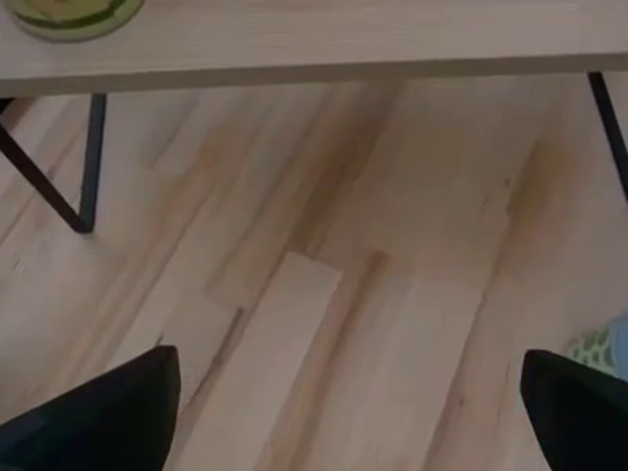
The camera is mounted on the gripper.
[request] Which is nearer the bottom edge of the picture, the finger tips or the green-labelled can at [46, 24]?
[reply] The finger tips
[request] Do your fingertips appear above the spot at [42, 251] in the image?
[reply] No
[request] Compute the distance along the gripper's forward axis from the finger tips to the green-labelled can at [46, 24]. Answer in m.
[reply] Around 0.149 m
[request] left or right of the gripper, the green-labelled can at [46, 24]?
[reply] Left
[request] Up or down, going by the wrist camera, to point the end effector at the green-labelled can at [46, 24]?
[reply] Up
